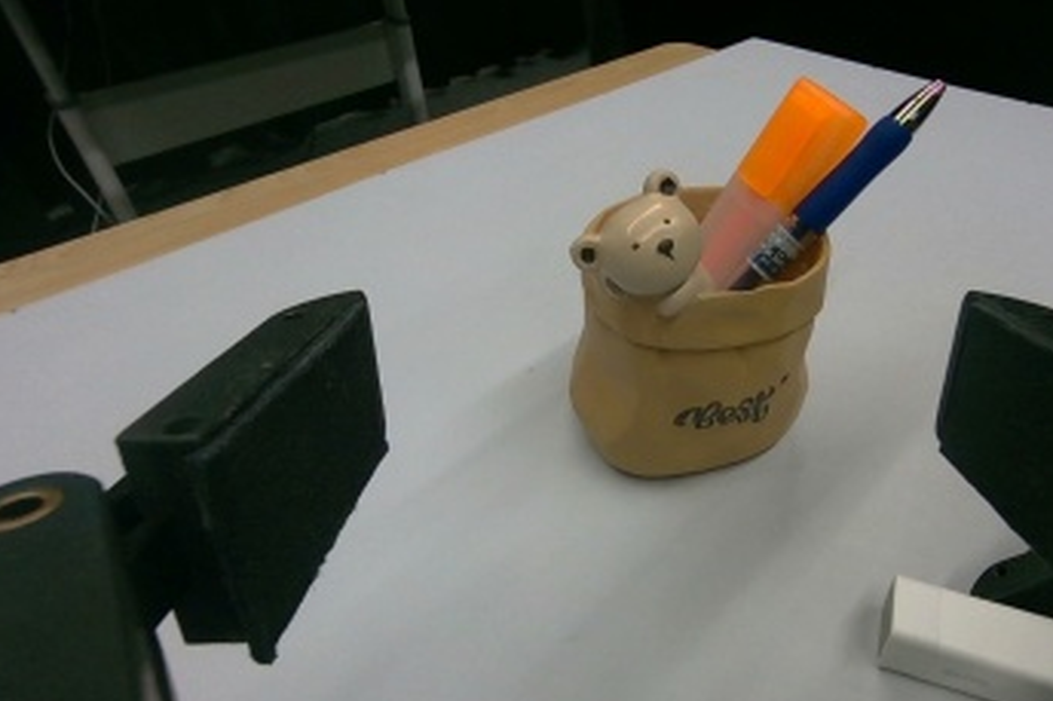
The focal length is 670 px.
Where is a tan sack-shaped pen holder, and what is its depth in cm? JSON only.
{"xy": [690, 381], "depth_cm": 20.4}
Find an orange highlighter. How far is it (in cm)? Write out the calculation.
Location: (815, 127)
Edges: (704, 293), (835, 97)
Span in pixels = √((835 − 704)² + (293 − 97)²) = 236 px
Actual span ≈ 7.2 cm
Distance = focal length × actual span / span in pixels = 670 × 7.2 / 236 = 20.4 cm
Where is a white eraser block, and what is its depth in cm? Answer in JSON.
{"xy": [978, 647], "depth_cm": 16.9}
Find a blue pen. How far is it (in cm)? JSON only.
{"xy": [889, 136], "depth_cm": 19.3}
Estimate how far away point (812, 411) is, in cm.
26.0
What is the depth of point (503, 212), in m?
0.39
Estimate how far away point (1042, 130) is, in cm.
46.0
